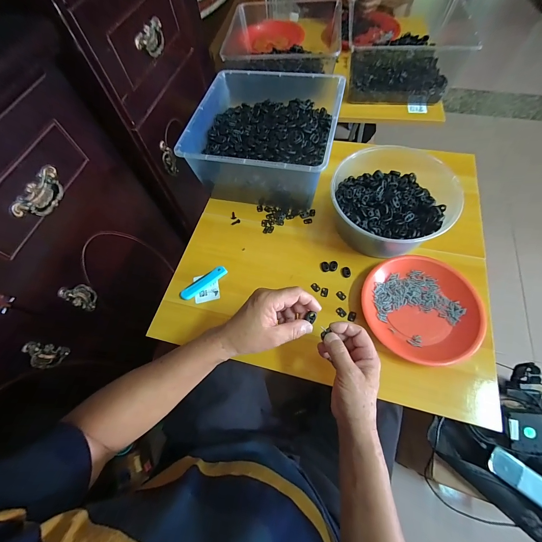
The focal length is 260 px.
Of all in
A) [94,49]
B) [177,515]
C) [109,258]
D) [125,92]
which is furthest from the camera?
[109,258]

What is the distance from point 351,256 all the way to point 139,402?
432 millimetres

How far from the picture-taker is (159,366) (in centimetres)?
34.3

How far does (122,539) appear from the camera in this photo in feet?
0.65

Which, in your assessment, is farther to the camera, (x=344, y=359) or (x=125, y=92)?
(x=125, y=92)

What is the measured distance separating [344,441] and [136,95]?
0.66 m

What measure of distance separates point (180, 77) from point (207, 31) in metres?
0.76

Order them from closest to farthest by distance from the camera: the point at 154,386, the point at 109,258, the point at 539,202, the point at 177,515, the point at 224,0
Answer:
the point at 177,515 → the point at 154,386 → the point at 109,258 → the point at 224,0 → the point at 539,202

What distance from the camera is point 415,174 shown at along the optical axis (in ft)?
1.77

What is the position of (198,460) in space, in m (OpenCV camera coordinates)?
(-0.102, 0.265, 0.369)

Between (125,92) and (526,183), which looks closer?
(125,92)

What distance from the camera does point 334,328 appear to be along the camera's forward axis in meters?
0.37

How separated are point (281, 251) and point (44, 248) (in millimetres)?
402

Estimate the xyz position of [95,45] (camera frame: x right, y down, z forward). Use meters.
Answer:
(-0.264, -0.340, 0.397)

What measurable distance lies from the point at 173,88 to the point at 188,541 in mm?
756

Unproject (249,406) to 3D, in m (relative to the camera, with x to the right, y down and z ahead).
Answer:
(-0.041, 0.261, 0.509)

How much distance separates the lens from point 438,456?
0.60 metres

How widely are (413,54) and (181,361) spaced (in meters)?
1.04

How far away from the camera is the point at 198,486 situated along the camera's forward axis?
0.30 meters

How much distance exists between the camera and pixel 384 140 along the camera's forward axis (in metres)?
1.68

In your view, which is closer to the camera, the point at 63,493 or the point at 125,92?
the point at 63,493

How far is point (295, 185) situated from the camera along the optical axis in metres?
0.53

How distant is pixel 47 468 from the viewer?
0.810 ft
